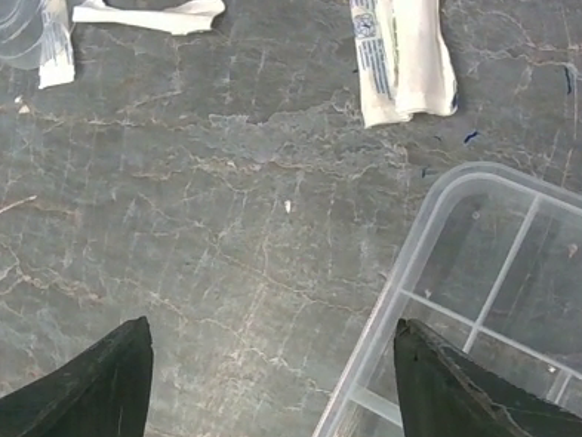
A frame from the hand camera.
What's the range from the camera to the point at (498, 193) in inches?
10.2 in
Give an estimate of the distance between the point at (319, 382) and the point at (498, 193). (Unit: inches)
4.3 in
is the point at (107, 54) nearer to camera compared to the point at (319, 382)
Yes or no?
no
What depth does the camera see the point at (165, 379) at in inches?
11.6 in
